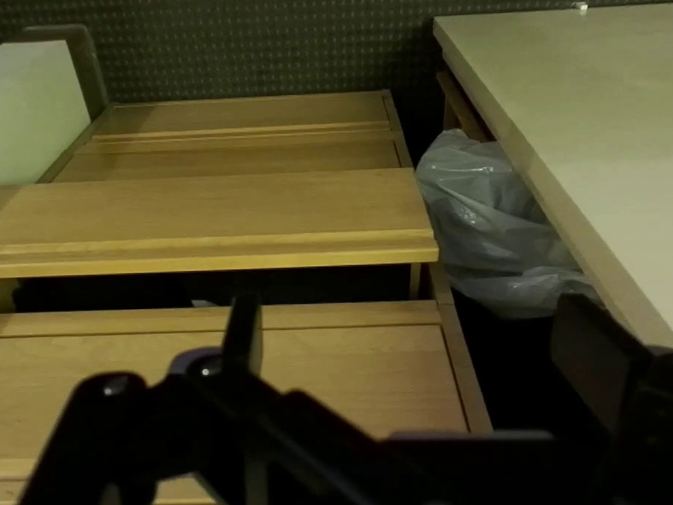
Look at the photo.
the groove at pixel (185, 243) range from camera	62.7 cm
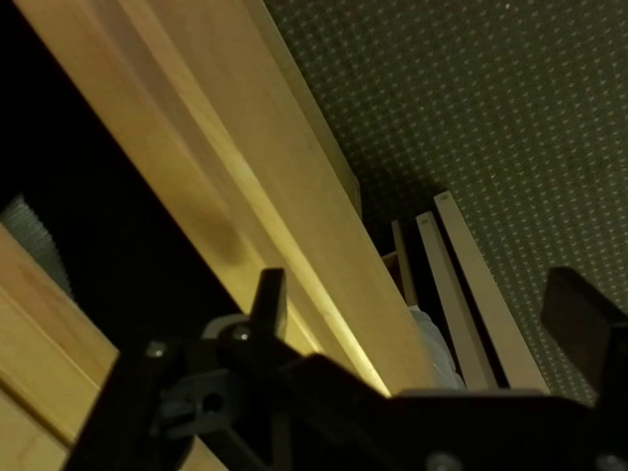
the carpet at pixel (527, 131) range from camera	85.0 cm
